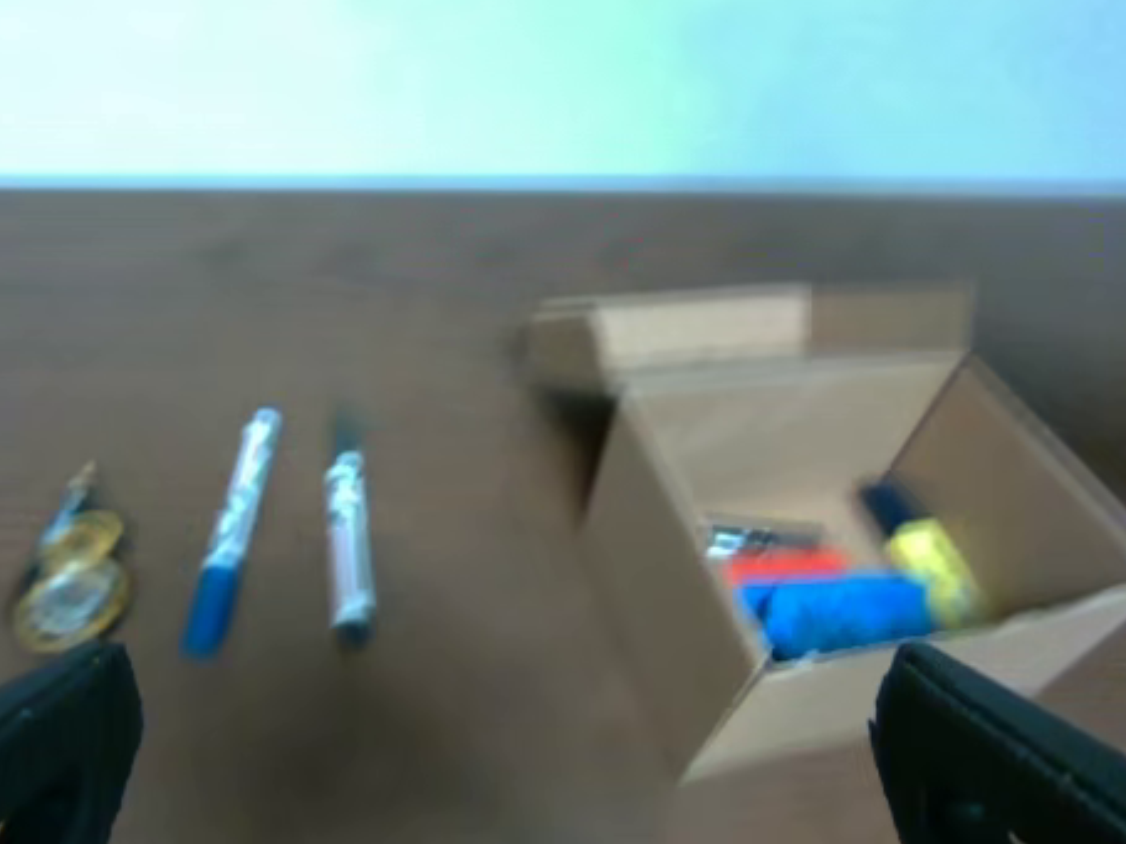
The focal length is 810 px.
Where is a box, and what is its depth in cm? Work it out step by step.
Location: (795, 389)
Opposite edges: (584, 551), (1046, 429)
Span in the image = sqrt((1046 - 584)^2 + (551 - 429)^2) = 478 px
Physical span ≈ 22.4 cm
Distance from the camera = focal length * physical span / span in the image = 810 * 22.4 / 478 = 38.0 cm
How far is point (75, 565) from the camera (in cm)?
36.0
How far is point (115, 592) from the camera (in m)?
0.359
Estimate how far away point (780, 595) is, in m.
0.375
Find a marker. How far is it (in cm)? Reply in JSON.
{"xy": [211, 612], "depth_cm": 35.2}
